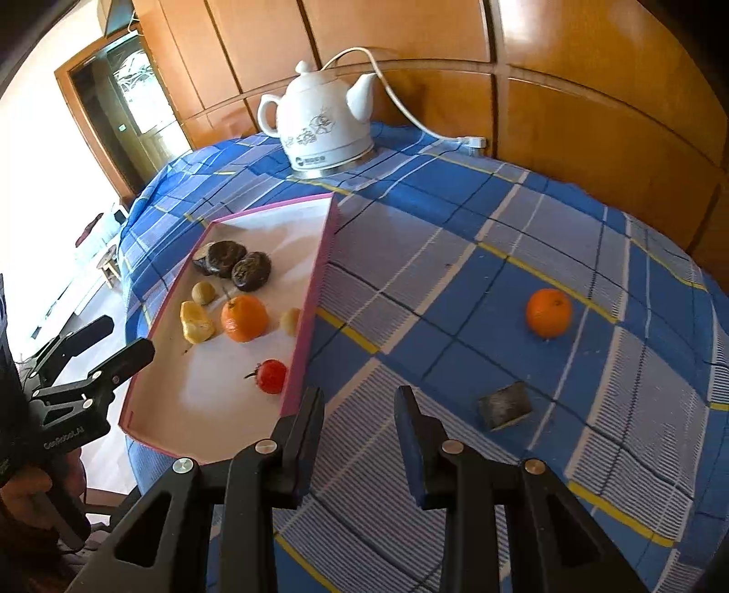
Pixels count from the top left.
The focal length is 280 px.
Q: What's the camera's distance to the spot at (427, 140)?
A: 42.6 centimeters.
Q: Distance, the spot at (392, 418) to the tray at (313, 290)?
A: 12.3 centimeters.
Q: Taking the spot at (343, 360) as the reference, how far behind it is the spot at (174, 153) in depth?
A: 273.6 centimeters.
Q: How far away does the tray at (313, 290) sit from the point where this was shot?
A: 23.6 centimeters.
